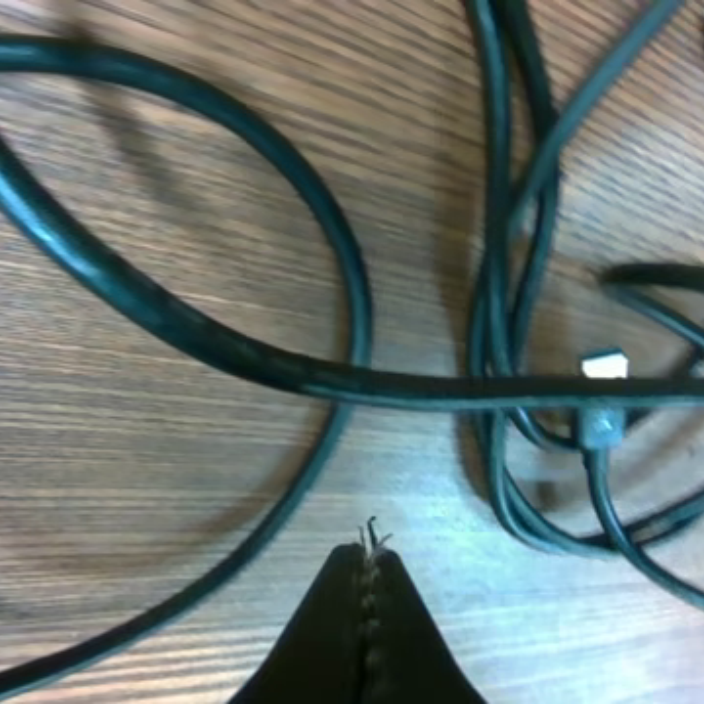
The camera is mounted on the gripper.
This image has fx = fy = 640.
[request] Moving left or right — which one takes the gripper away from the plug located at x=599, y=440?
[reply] left
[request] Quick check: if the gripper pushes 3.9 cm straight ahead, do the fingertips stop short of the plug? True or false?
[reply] true
